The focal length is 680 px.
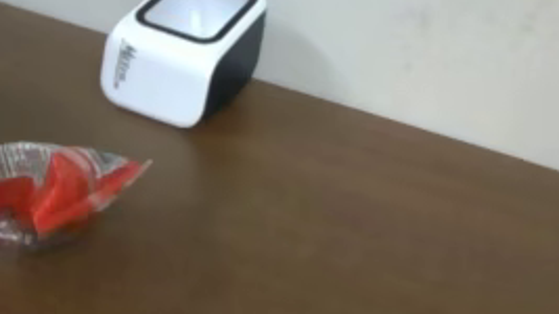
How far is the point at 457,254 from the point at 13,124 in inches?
12.77

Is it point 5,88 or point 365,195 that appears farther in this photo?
point 5,88

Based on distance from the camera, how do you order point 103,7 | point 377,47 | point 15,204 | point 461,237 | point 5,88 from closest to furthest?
point 15,204, point 461,237, point 5,88, point 377,47, point 103,7

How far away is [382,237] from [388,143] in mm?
151

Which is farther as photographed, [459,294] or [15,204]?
[459,294]

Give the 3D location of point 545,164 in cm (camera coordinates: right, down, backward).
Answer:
(24.5, 0.6, -59.7)

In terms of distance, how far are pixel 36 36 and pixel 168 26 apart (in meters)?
0.17

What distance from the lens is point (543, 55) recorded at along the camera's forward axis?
55.8 centimetres

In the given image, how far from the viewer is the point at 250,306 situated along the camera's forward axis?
0.38 meters

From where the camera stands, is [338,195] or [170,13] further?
[170,13]

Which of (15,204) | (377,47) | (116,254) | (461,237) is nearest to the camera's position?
(15,204)

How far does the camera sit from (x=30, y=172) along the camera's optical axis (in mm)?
358

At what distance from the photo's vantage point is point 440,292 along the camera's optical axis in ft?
1.34

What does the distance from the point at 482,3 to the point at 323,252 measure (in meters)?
0.27

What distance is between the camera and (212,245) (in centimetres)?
41.9

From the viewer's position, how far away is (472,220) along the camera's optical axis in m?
0.49

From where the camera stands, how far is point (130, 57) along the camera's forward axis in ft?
1.77

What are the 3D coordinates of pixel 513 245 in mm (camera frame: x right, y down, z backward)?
(170, 64, -470)

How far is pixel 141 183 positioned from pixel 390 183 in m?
0.18

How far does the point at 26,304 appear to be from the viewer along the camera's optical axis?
35.4 centimetres

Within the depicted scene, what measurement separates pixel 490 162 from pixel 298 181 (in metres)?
0.19

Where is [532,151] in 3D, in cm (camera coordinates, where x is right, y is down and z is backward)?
(23.2, -0.5, -59.5)

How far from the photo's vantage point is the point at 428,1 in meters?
0.58
